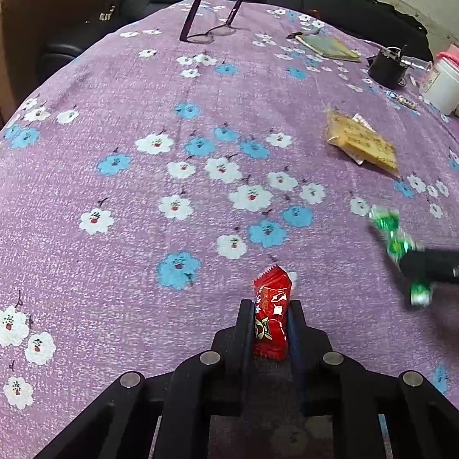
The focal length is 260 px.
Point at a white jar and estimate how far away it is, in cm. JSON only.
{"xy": [448, 82], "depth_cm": 34.9}
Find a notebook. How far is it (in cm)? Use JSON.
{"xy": [331, 48], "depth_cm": 37.5}
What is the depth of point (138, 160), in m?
0.155
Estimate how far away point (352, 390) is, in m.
0.063
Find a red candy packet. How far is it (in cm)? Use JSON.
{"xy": [272, 308], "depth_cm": 11.0}
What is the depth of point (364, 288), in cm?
15.9
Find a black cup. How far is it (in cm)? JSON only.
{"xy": [389, 67], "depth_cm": 33.4}
